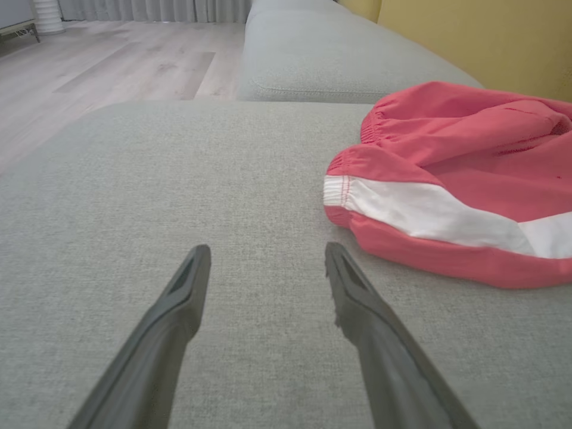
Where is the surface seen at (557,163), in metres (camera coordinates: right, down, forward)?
(0.201, -0.038, 0.222)

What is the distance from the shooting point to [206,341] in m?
0.149

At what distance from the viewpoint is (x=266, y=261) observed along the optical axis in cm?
18.6

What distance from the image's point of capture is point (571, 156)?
0.727 ft

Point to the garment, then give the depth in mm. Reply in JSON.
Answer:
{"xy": [486, 178], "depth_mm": 213}

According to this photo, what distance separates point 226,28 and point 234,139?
319.6cm

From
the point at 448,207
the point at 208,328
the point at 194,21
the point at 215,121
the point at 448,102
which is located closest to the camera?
the point at 208,328

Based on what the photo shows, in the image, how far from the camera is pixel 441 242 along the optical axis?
17.7 centimetres

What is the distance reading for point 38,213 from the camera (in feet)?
0.693

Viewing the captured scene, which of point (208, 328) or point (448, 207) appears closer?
point (208, 328)

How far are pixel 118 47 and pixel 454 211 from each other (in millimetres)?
2723

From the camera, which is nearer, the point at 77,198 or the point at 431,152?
the point at 431,152

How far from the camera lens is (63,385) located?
0.423 ft

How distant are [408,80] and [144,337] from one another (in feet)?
2.255

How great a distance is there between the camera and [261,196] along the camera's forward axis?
0.231 meters

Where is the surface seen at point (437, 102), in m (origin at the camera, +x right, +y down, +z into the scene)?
(0.148, -0.109, 0.296)

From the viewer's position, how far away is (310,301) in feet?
0.553

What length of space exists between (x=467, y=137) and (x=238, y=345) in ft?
0.662
